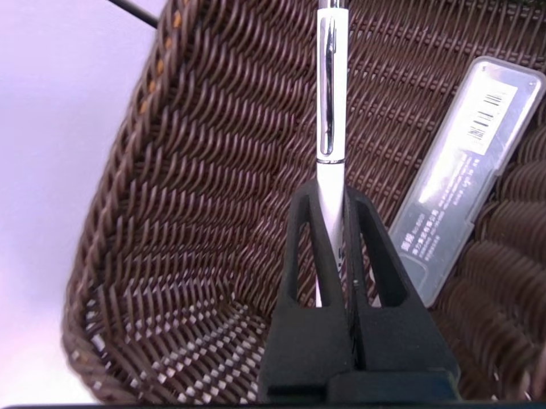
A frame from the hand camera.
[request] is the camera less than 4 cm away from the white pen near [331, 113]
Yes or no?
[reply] no
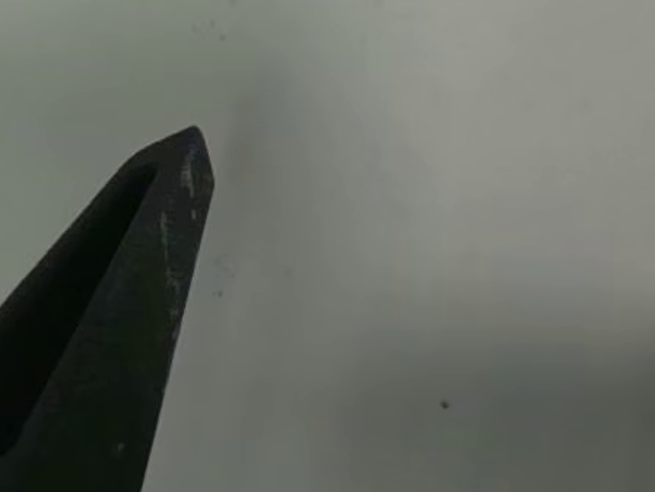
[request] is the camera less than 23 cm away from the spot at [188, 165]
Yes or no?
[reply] yes
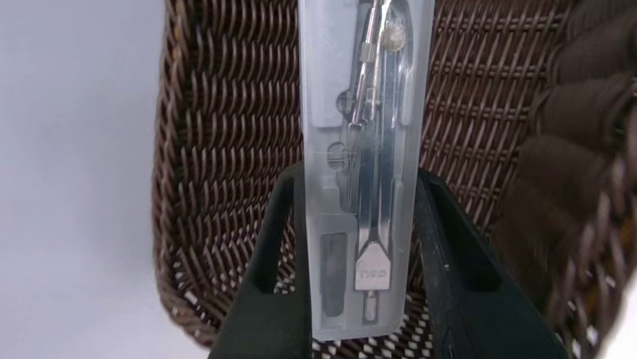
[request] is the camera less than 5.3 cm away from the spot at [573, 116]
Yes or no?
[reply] no
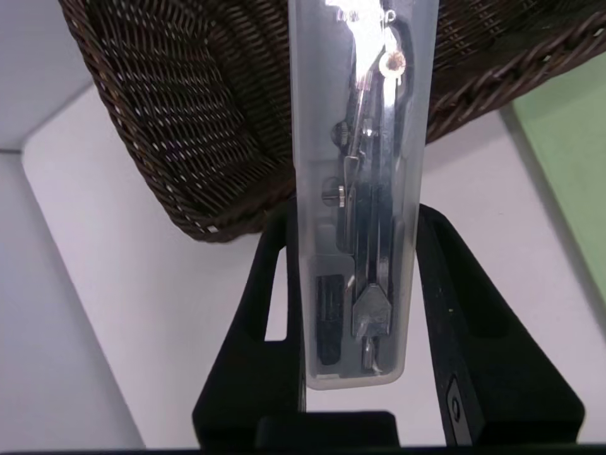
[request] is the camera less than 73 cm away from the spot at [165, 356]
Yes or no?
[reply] yes
